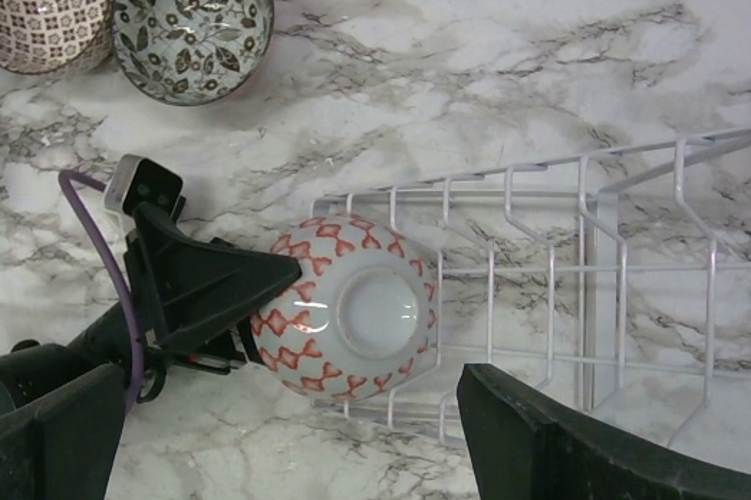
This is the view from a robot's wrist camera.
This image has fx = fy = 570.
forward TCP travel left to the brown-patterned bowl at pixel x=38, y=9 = 38.2 centimeters.
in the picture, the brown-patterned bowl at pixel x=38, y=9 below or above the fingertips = Above.
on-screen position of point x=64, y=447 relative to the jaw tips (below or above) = Below.
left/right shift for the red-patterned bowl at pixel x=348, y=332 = Right by 2.4 centimeters.
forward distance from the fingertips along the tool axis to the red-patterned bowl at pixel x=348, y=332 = 9.3 centimeters.
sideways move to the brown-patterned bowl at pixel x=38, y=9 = Left by 20.8 centimeters.
